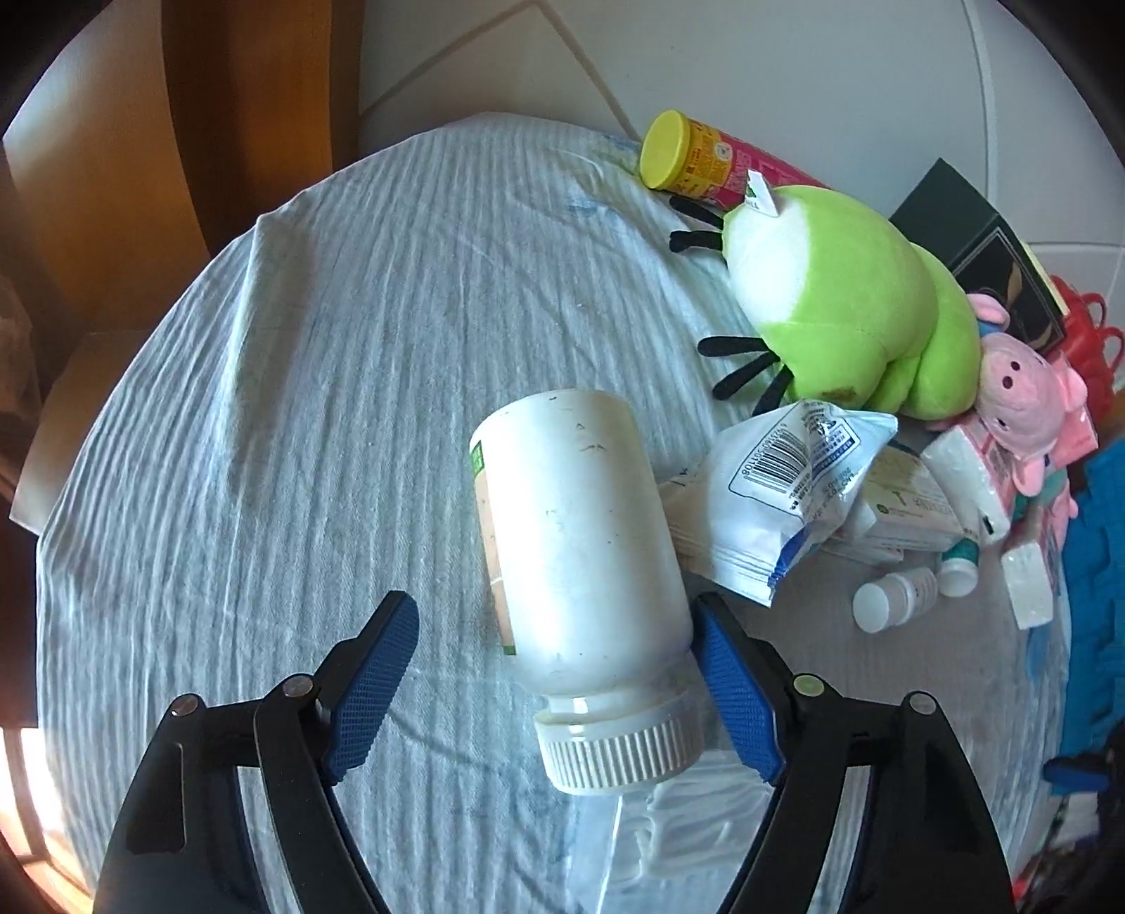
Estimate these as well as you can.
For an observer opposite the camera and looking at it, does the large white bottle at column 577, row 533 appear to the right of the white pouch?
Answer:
Yes
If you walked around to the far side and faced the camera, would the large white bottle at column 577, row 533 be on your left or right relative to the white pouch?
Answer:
Right
